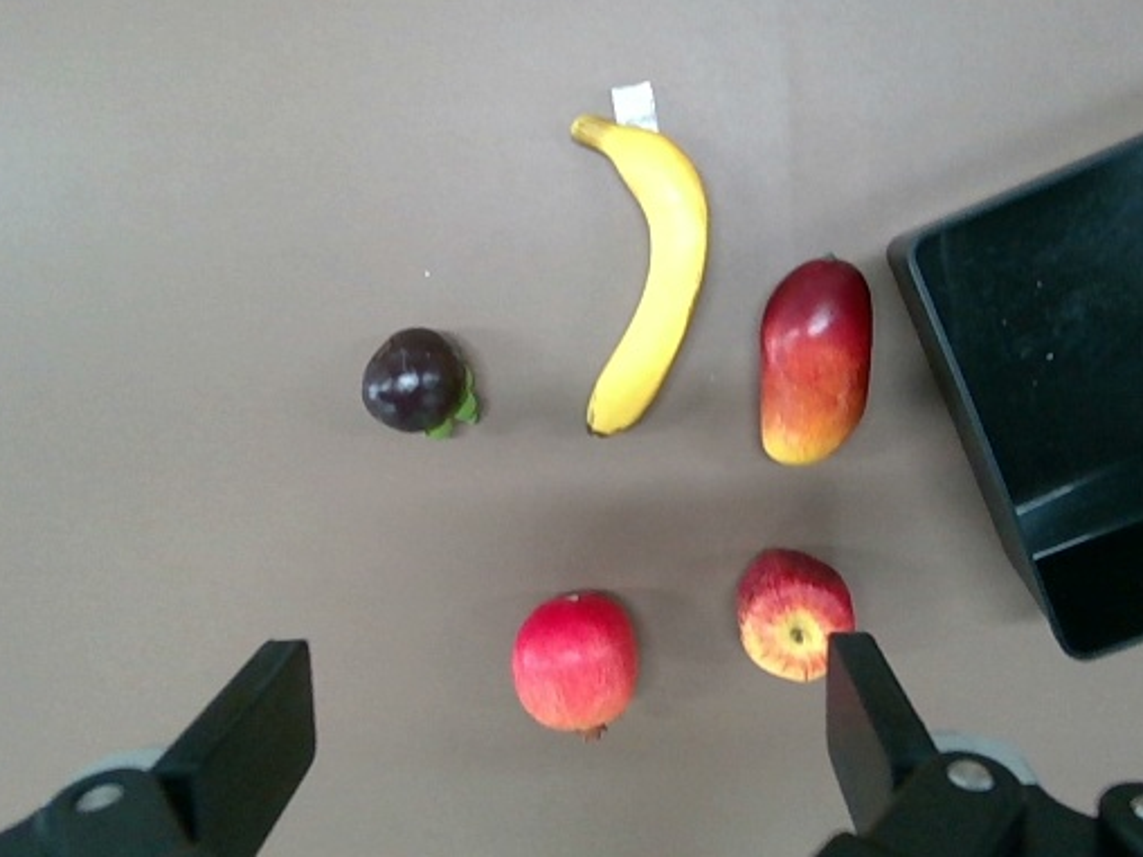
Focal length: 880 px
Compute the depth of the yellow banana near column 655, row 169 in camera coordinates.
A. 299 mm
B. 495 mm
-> B
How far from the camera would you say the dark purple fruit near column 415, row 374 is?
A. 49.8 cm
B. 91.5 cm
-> A
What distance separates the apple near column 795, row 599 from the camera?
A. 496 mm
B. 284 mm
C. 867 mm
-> A
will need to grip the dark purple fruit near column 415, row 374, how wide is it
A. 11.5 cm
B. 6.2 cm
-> B
